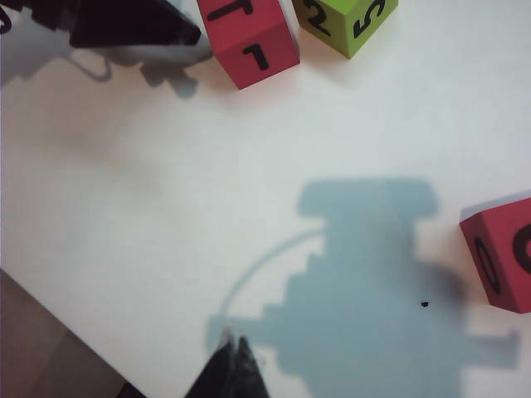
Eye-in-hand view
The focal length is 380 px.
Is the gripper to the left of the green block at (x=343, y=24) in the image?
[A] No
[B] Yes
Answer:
[B]
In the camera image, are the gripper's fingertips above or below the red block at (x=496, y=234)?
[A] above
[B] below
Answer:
[B]
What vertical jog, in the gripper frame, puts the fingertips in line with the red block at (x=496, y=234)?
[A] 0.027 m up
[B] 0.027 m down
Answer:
[B]
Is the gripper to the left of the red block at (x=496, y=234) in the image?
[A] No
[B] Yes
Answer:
[B]
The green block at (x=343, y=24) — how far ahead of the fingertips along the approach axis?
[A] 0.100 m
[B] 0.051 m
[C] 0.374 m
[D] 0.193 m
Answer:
[D]
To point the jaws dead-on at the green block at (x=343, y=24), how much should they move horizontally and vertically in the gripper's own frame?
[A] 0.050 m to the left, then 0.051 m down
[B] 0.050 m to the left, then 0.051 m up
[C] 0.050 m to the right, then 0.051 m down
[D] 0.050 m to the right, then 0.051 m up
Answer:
[D]
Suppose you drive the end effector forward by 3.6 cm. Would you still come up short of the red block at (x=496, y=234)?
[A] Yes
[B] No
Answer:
[A]
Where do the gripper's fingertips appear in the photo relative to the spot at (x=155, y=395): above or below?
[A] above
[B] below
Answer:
[A]
